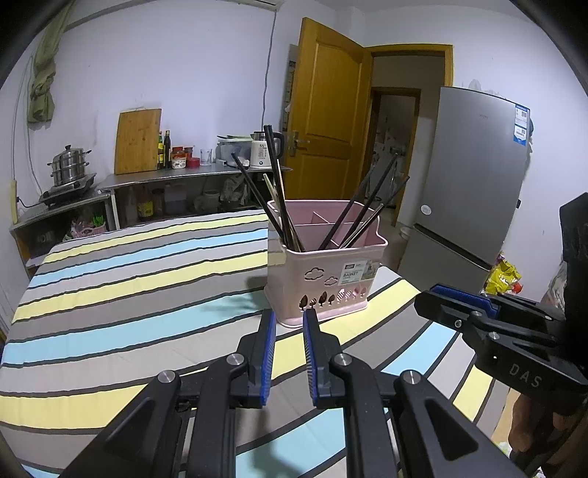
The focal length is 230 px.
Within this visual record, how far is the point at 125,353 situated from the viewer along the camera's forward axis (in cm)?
20.0

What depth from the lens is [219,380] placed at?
66mm

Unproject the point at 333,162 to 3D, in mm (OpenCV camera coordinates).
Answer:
(350, -788, 1741)

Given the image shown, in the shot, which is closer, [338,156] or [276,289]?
[276,289]

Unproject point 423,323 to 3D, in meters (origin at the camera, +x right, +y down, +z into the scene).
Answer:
(0.212, 0.106, 0.306)

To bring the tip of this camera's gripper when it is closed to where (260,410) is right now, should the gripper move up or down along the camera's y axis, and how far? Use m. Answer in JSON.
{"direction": "down", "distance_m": 0.114}

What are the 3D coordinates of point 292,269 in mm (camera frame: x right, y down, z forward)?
(1, 14, 250)

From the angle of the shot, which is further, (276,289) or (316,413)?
(276,289)

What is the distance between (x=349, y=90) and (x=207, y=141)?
48.02 inches

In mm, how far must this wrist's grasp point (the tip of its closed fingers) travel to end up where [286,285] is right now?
134

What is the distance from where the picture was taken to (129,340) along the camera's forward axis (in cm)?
21.9

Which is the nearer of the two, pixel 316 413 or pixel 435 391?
pixel 435 391

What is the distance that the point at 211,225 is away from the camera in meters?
0.546

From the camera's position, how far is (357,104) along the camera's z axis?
1573mm

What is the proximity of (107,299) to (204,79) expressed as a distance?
1644mm

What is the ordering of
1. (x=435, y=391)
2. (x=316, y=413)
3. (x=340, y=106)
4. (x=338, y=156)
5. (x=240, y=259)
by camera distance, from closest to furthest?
(x=435, y=391)
(x=316, y=413)
(x=240, y=259)
(x=340, y=106)
(x=338, y=156)

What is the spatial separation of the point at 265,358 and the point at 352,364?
33 millimetres

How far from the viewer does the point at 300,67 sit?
45.31 inches

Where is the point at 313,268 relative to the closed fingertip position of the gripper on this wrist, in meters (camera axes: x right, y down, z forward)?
(0.025, -0.021, 0.125)

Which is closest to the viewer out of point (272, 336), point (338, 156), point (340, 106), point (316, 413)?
point (272, 336)

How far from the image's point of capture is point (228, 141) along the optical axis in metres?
1.314

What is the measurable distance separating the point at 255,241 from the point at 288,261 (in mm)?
260

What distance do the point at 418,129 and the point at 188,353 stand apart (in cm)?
320.3

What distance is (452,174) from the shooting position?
80.8 cm

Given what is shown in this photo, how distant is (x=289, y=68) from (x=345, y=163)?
1.000m

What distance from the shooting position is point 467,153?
28.02 inches

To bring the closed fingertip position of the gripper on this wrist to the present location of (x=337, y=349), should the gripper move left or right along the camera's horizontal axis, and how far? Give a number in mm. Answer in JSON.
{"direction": "right", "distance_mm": 19}
